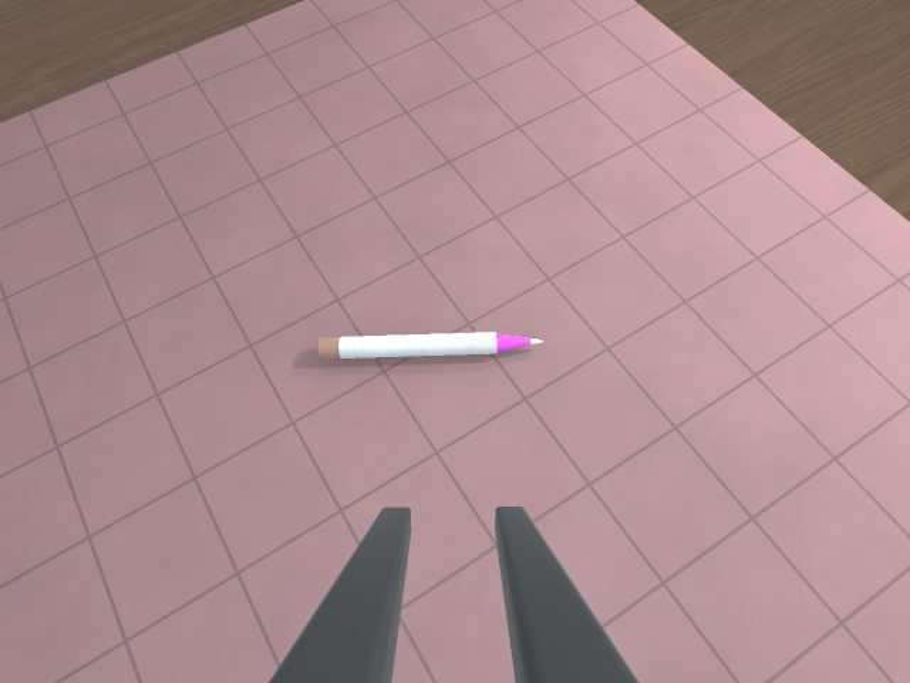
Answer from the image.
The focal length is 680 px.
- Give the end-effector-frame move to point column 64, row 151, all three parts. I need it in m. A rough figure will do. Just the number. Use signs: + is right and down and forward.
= [-0.25, -0.11, 0.34]
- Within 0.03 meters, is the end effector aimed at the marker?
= Yes
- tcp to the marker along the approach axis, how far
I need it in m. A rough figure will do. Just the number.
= 0.23
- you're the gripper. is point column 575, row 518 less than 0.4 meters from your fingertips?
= Yes
